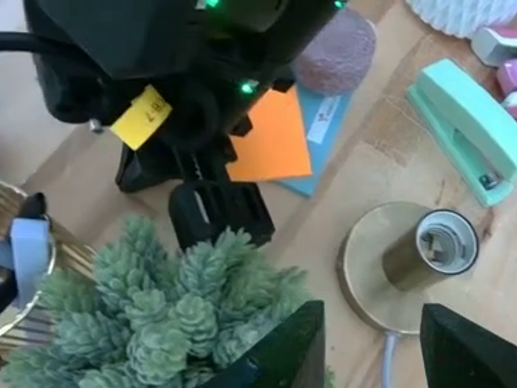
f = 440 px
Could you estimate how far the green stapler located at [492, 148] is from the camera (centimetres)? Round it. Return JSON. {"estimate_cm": 32}
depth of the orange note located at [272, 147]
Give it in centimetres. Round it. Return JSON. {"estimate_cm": 32}
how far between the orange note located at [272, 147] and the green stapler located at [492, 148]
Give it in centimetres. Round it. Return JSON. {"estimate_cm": 16}
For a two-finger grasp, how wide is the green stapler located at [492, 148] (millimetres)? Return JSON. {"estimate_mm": 54}
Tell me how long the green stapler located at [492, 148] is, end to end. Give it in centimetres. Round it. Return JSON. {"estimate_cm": 11}
